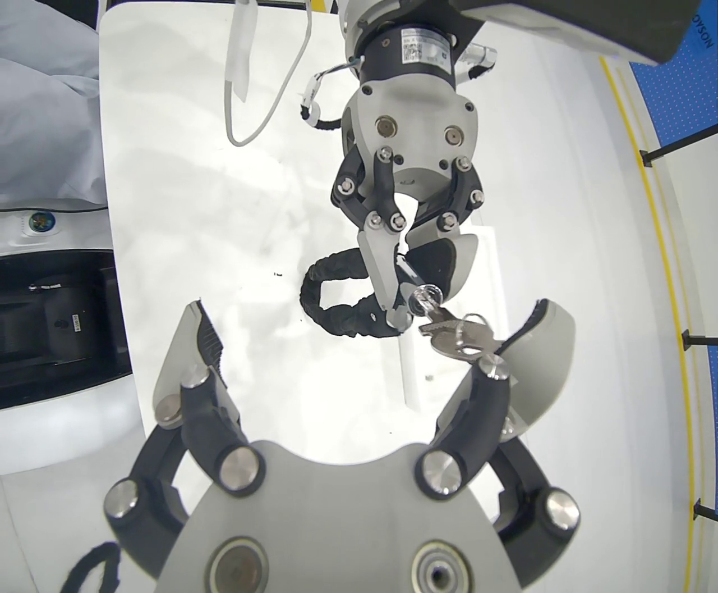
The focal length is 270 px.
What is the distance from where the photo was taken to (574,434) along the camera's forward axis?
1384 millimetres

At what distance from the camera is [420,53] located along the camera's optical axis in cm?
14.1

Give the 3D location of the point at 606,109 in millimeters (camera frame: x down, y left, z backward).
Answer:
(-1377, -1992, -1860)

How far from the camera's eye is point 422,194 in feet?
0.544

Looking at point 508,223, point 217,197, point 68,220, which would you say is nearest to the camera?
point 217,197

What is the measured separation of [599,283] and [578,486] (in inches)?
47.14

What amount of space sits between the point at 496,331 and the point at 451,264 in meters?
0.414

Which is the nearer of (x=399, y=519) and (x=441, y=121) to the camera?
(x=399, y=519)

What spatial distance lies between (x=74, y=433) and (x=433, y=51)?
86.5 centimetres

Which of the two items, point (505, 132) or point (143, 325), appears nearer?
point (143, 325)

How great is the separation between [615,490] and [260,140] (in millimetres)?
2544

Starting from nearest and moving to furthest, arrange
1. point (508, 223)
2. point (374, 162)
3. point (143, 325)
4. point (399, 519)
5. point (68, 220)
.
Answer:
point (399, 519), point (374, 162), point (143, 325), point (68, 220), point (508, 223)

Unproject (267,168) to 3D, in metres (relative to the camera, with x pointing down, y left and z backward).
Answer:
(-0.187, 0.132, -0.419)

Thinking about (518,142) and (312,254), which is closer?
(312,254)

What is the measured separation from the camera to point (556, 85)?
1667 millimetres

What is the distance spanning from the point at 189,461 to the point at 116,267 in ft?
0.930

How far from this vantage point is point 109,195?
1.152 ft

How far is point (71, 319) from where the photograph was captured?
58.4cm

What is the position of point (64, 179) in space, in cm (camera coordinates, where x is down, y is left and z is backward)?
(-18.6, 49.7, -42.7)

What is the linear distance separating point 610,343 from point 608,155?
53.68 inches

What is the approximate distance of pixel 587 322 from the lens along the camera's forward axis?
4.945 feet

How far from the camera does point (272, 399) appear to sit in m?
0.396

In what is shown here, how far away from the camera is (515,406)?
8.2 centimetres
